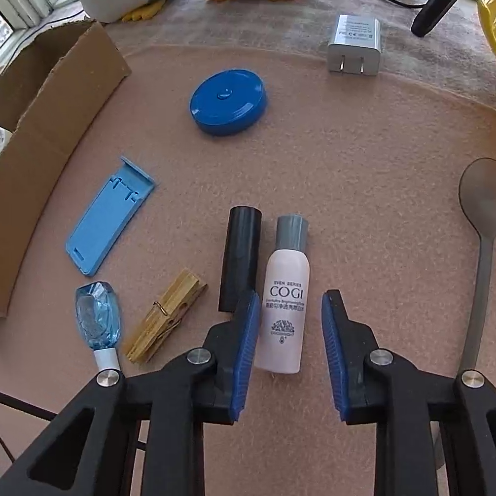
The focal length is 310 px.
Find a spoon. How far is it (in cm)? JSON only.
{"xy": [486, 186], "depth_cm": 14.4}
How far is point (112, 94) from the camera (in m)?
0.219
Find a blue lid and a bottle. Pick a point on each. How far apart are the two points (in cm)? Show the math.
Blue lid: at (229, 101), depth ≈ 17.5 cm
Bottle: at (281, 337), depth ≈ 11.9 cm
Gap in the image plane ≈ 12.6 cm
Depth gap = 17.5 - 11.9 = 5.6 cm
Distance = √(gap in the image plane² + depth gap²) = √(12.6² + 5.6²) = 13.8 cm
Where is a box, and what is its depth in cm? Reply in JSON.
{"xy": [53, 90], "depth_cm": 15.7}
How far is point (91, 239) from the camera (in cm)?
16.6
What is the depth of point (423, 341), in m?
0.127
